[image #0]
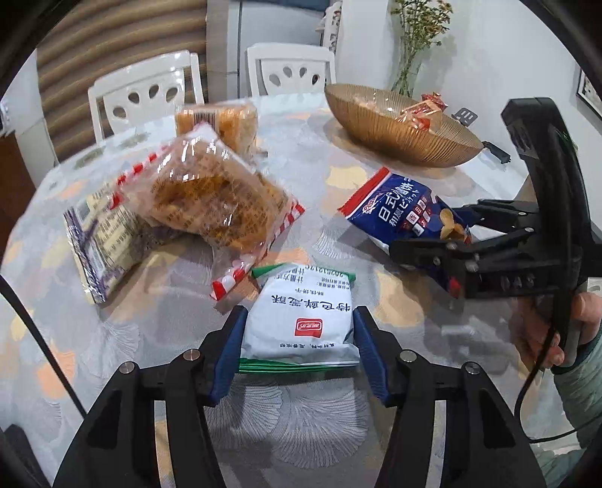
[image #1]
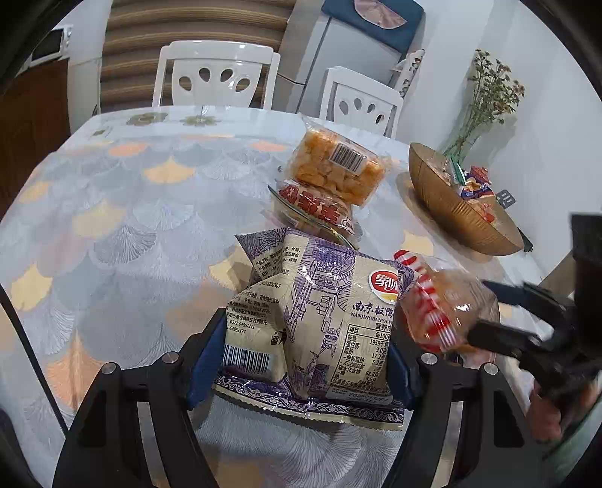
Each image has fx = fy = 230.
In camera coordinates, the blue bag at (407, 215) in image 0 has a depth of 151 millimeters.
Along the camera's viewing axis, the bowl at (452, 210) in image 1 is 245 millimeters out.
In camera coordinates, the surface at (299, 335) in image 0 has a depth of 102 millimeters.
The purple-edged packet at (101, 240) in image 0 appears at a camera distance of 120 millimeters.
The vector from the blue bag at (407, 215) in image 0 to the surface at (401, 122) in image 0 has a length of 128 millimeters.
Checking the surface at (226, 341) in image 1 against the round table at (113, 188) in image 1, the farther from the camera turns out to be the round table at (113, 188) in image 1.
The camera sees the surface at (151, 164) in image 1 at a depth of 208 millimeters.
